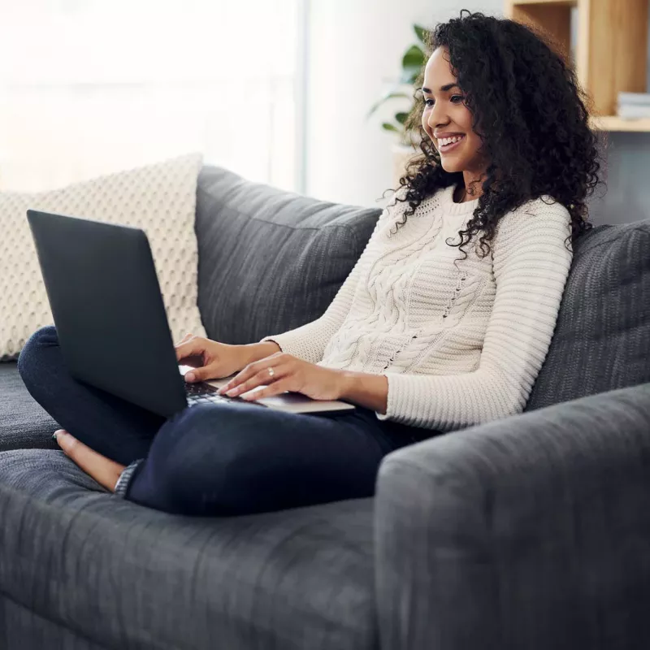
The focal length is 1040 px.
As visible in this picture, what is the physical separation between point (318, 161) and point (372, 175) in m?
0.36

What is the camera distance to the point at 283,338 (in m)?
1.87

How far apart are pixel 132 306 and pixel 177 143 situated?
2.63 meters

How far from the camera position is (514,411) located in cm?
151

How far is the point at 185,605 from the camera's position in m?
1.22

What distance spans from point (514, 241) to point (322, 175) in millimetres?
2625

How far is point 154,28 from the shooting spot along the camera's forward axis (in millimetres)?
3730

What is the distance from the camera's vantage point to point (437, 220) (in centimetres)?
175

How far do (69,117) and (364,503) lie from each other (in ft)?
8.51

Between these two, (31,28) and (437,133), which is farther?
(31,28)

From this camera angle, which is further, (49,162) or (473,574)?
(49,162)

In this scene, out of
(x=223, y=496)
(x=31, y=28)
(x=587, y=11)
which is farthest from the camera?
(x=31, y=28)

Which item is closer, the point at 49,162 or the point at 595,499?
the point at 595,499

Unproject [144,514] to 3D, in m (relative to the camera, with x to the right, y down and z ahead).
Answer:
(-0.23, 0.24, 1.34)

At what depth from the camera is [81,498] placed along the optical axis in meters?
1.42

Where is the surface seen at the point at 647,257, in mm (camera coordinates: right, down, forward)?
(459, -97, 1490)

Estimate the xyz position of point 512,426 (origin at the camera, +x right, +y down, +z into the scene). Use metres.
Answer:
(0.21, 0.11, 1.15)

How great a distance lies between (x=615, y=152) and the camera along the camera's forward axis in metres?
2.83

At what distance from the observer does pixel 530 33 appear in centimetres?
172

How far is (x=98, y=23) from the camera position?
3.59 meters

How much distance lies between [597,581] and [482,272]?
0.58 metres

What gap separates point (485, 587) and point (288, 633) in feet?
0.74

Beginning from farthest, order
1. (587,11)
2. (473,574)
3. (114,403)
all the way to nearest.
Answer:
(587,11) > (114,403) > (473,574)
